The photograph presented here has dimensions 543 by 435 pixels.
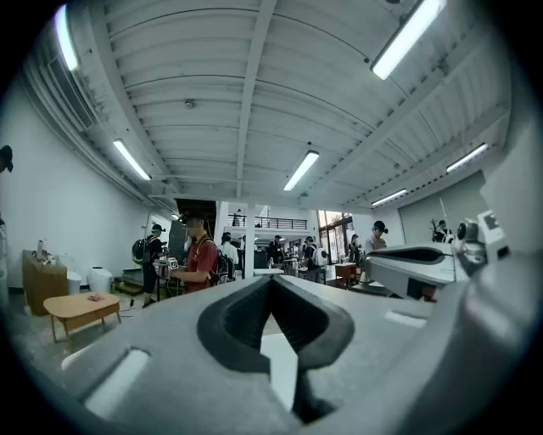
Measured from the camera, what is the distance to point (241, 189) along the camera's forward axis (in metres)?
3.584

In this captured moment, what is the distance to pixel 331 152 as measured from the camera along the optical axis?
7.392 feet

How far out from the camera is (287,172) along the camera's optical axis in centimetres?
290.6

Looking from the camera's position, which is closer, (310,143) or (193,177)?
(310,143)

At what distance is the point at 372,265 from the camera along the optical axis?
0.341ft

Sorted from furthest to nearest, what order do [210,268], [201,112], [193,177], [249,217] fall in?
[249,217] → [193,177] → [201,112] → [210,268]

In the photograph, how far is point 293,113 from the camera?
1544 millimetres

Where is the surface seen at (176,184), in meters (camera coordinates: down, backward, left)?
(-0.796, -2.958, 2.532)

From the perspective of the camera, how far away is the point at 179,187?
123.45 inches

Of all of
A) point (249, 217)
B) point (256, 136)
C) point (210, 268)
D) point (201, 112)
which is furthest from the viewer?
point (249, 217)

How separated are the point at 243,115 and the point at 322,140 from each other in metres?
1.416

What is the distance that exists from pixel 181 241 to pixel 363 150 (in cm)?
475.4

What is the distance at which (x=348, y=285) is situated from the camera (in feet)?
11.184

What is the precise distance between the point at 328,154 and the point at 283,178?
122.2 cm

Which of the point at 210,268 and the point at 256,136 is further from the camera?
the point at 256,136

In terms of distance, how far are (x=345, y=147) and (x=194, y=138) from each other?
2756 mm

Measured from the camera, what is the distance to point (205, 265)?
996 mm

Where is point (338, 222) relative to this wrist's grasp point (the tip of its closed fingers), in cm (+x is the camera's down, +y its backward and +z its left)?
(24.1, -434.9, -253.5)

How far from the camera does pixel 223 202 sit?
3864 mm

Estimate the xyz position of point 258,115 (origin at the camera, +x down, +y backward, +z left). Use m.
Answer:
(-1.422, -1.564, 0.180)

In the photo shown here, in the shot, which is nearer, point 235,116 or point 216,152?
point 235,116

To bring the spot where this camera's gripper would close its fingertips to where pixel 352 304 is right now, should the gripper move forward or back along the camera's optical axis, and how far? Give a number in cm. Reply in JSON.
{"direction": "back", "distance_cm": 5.5}

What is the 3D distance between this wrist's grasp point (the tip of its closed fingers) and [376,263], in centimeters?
9.6

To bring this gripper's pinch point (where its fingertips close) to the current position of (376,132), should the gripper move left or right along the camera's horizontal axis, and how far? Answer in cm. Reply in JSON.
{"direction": "right", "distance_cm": 177.9}

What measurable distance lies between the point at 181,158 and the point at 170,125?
2.749 ft

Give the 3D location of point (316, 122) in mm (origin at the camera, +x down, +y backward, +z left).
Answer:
(-1413, -1669, -708)

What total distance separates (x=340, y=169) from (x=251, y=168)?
1969 millimetres
